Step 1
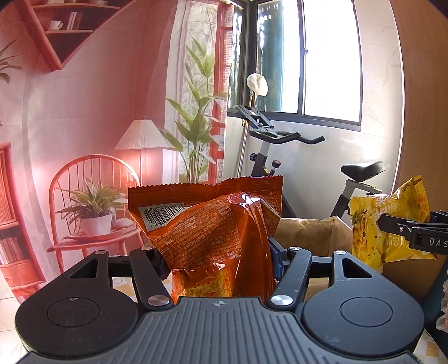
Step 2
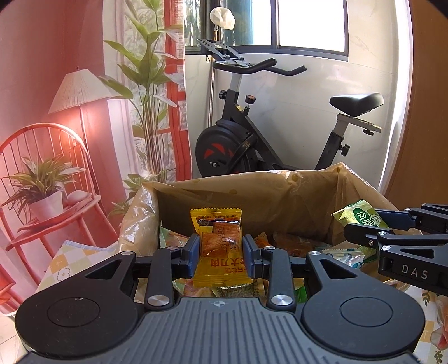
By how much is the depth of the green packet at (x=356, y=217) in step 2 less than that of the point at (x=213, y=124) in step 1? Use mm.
868
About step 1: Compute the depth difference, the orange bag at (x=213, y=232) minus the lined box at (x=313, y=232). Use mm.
-322
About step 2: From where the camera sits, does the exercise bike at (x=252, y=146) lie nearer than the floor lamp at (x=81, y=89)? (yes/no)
No.
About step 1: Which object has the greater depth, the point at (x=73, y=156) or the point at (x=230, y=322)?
point at (x=73, y=156)
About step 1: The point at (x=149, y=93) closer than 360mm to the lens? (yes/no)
No.
